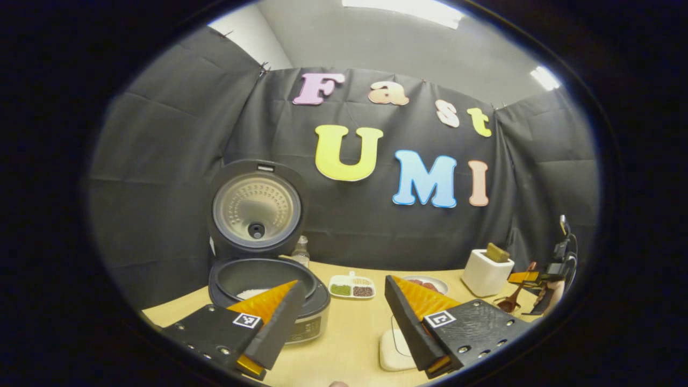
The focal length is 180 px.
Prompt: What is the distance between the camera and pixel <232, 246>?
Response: 35.1 cm.

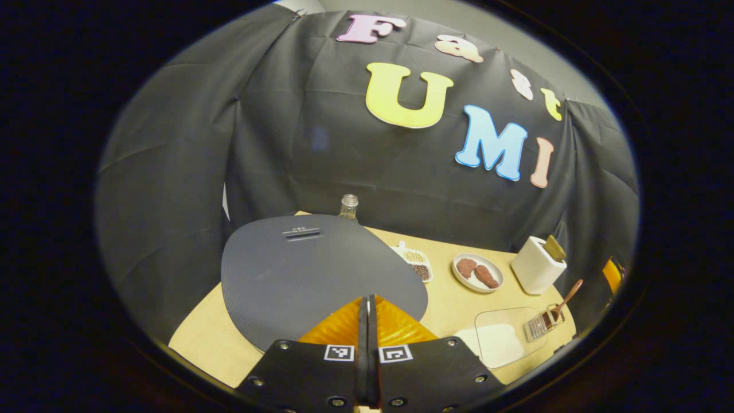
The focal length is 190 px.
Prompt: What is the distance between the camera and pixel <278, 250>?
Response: 22.0 cm.

